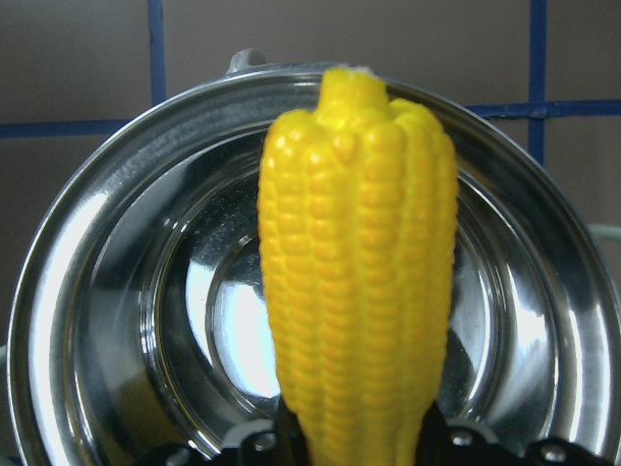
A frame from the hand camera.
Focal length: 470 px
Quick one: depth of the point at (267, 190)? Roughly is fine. 12 cm.
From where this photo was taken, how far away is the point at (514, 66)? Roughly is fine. 29 cm.
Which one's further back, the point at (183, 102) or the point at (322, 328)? The point at (183, 102).
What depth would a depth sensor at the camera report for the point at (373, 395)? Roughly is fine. 13 cm.
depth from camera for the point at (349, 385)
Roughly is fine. 13 cm.
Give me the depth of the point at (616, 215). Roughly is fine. 29 cm.
